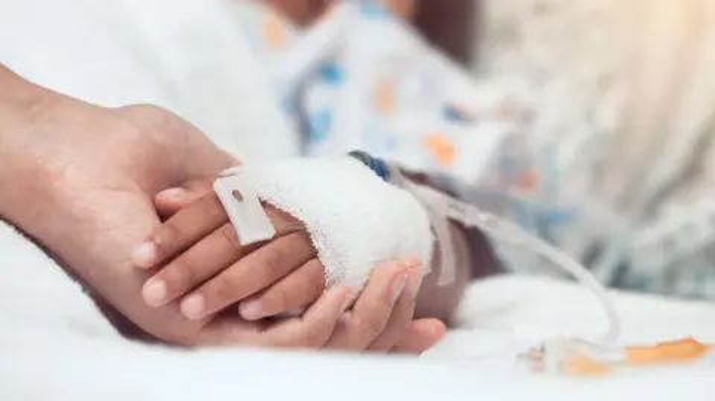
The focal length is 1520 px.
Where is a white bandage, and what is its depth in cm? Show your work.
Position in the image: (340, 213)
Endpoints: (234, 170), (431, 251)
Apparent span = sqrt((431 - 234)**2 + (251 - 170)**2) = 213 px
Physical span ~ 9.0 cm
Depth = focal length * physical span / apparent span = 1520 * 9.0 / 213 = 64.2 cm
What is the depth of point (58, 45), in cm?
77.8
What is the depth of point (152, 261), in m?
0.60
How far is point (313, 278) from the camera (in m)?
0.63
